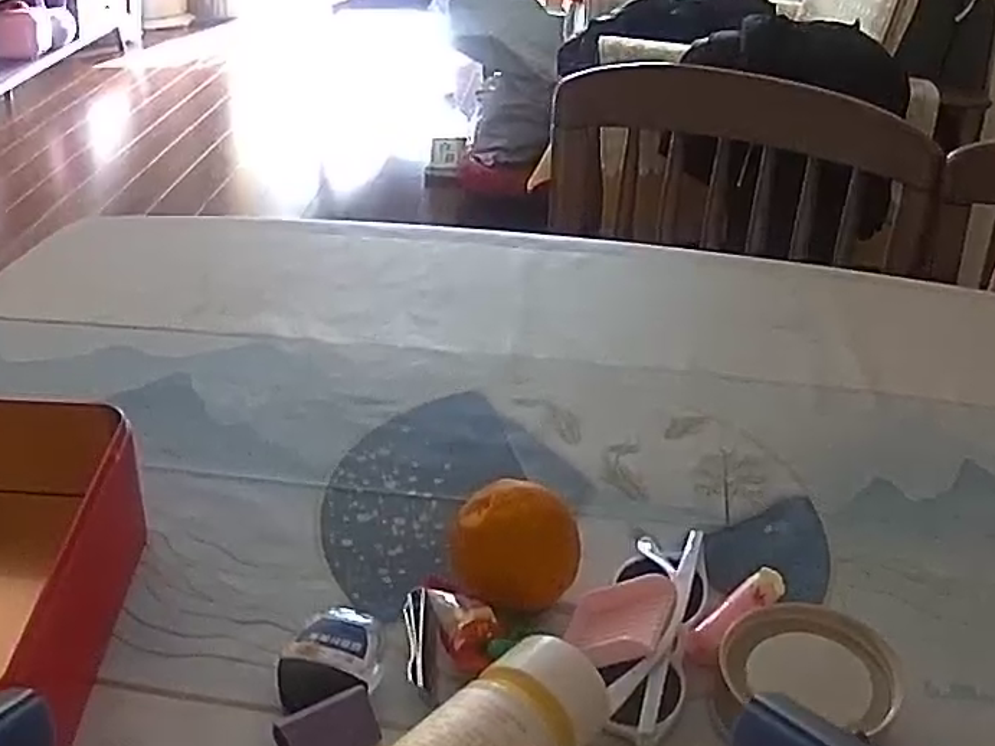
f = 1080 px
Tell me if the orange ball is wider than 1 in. yes
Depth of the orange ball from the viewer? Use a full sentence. From the viewpoint of this photo, the orange ball is 16.6 in away.
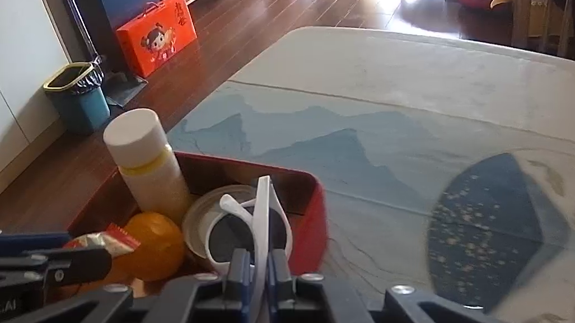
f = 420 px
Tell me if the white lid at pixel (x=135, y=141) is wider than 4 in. no
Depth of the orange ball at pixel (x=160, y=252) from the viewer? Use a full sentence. From the viewpoint of this photo, the orange ball at pixel (x=160, y=252) is 11.5 in away.
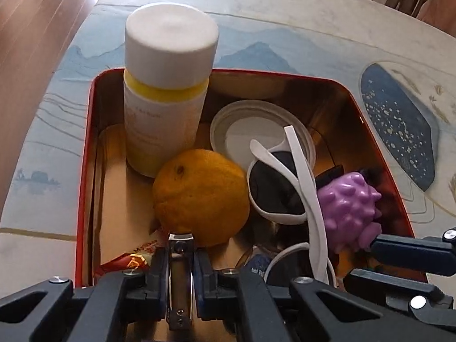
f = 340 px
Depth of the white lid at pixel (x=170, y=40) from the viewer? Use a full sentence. From the viewpoint of this photo, the white lid at pixel (x=170, y=40) is 5.4 in away.
